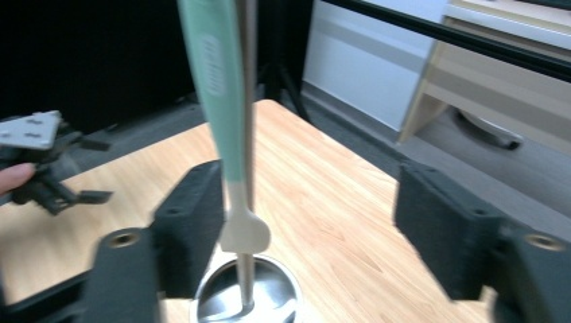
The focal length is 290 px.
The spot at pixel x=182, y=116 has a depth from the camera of 1.8 m.
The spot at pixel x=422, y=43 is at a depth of 1.3 m.
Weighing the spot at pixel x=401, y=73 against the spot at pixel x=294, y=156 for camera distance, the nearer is the spot at pixel x=294, y=156.
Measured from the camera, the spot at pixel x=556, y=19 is 1.0 m away.
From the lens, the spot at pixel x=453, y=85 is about 1.3 m away.
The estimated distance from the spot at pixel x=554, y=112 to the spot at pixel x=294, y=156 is 1.1 m.
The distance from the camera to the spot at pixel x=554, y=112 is 1.1 m.
